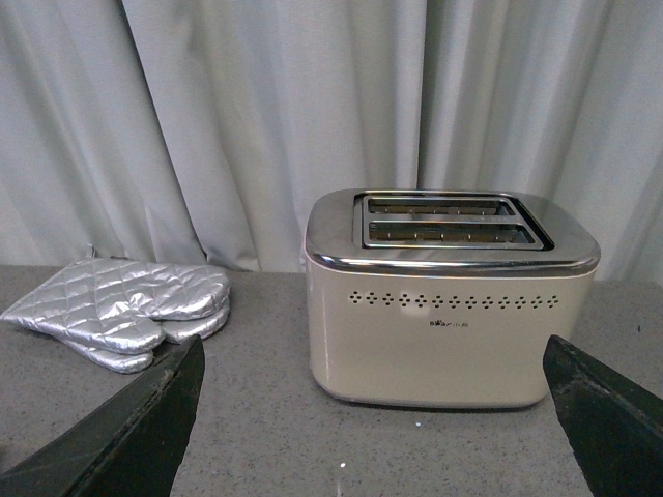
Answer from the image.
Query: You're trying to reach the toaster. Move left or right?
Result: right
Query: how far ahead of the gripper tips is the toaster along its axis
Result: 19.5 centimetres
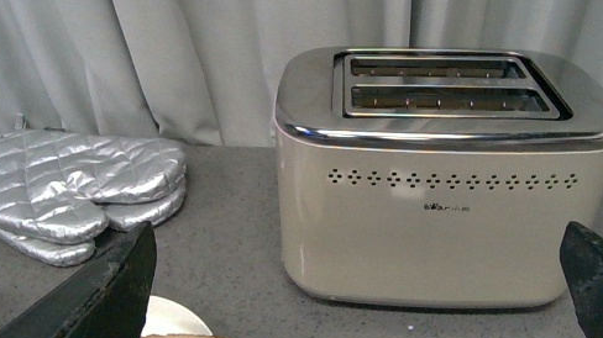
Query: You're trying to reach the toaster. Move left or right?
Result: right
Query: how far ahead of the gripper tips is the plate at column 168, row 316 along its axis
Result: 19.2 centimetres
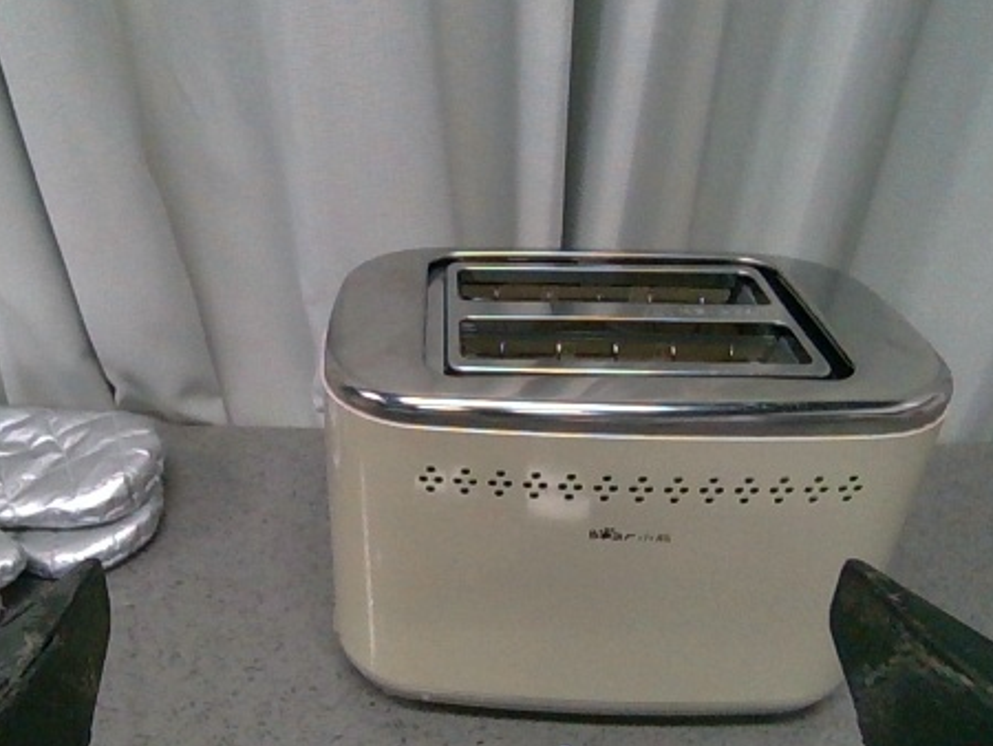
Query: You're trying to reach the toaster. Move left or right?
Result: right
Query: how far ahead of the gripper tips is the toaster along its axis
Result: 19.6 centimetres
